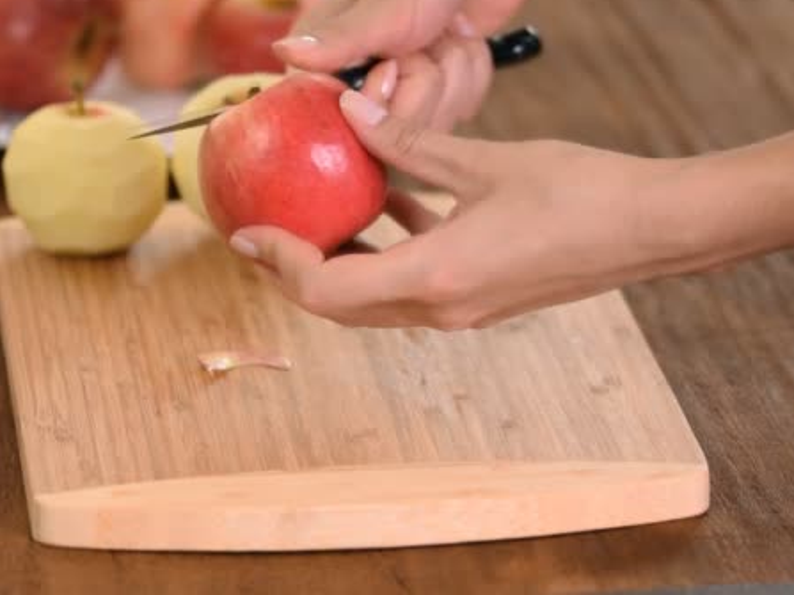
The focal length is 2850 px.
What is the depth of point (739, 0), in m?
1.526
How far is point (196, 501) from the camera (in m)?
1.051
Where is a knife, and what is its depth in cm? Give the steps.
Position in the image: (359, 73)
Endpoints: (132, 137), (540, 41)
Apparent size = √((540 − 132)² + (137 − 41)²) = 419 px
Real size ≈ 18.1 cm
Depth = focal length × real size / apparent size = 2850 × 18.1 / 419 = 123.1 cm
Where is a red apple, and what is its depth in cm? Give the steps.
Position in the image: (292, 166)
Endpoints: (203, 137), (384, 196)
Apparent size = √((384 − 203)² + (196 − 137)²) = 190 px
Real size ≈ 7.2 cm
Depth = focal length × real size / apparent size = 2850 × 7.2 / 190 = 108.0 cm
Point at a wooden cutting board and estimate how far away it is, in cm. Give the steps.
Position in the image: (322, 412)
Endpoints: (7, 370), (700, 455)
Apparent size = √((700 − 7)² + (455 − 370)²) = 698 px
Real size ≈ 27.0 cm
Depth = focal length × real size / apparent size = 2850 × 27.0 / 698 = 110.2 cm
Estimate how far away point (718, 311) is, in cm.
121.7
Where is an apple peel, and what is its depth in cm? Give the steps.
Position in the image: (242, 361)
Endpoints: (199, 361), (290, 361)
Apparent size = 290 − 199 = 91 px
Real size ≈ 3.6 cm
Depth = focal length × real size / apparent size = 2850 × 3.6 / 91 = 112.7 cm
